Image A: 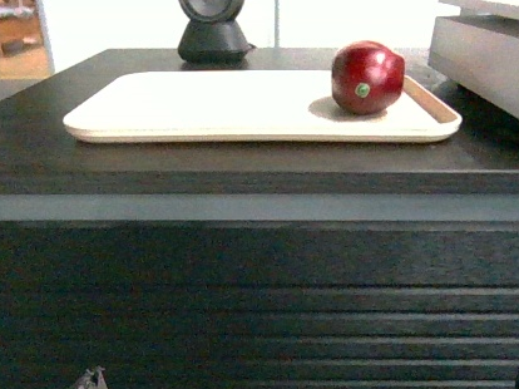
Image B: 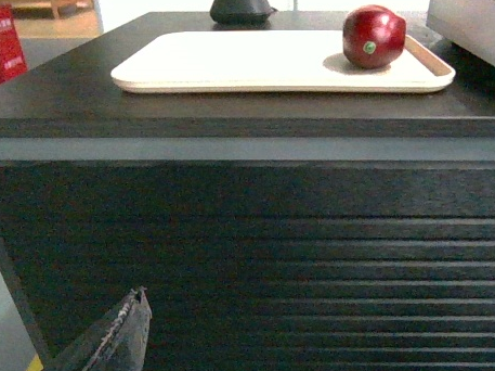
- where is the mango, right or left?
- right
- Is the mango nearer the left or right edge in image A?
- right
